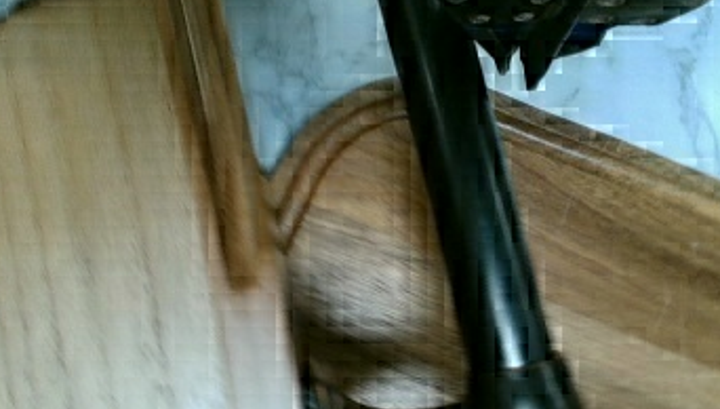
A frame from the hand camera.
**Which is nearer in depth, the spot at pixel [146, 11] or the spot at pixel [268, 346]?**
spot at pixel [268, 346]

**Report the depth value at the spot at pixel [9, 163]. (in centimeters) Number only.**
19.8

**Is the spot at pixel [384, 53] nearer the camera than the spot at pixel [60, 300], or is it the reverse?**
spot at pixel [60, 300]

**What's the depth of the spot at pixel [78, 171] in this frame in centimeters? Number only.**
19.9

**Camera-to-spot at pixel [283, 76] range in centimeters? Number only.**
23.7

**Tell me how far it is between the spot at pixel [283, 76] and the spot at pixel [60, 300]. (in centimeters) Number only.**
10.3

**From the spot at pixel [78, 171], how far is the spot at pixel [146, 11] in centimeters? Number only.**
5.3

